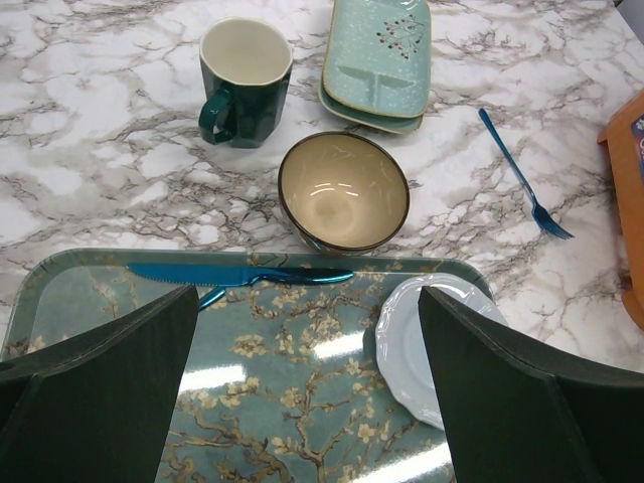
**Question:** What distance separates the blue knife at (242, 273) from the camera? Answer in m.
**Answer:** 0.381

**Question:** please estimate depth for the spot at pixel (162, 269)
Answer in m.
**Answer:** 0.368

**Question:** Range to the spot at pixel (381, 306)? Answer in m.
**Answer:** 0.400

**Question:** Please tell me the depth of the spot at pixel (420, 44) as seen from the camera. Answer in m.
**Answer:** 0.524

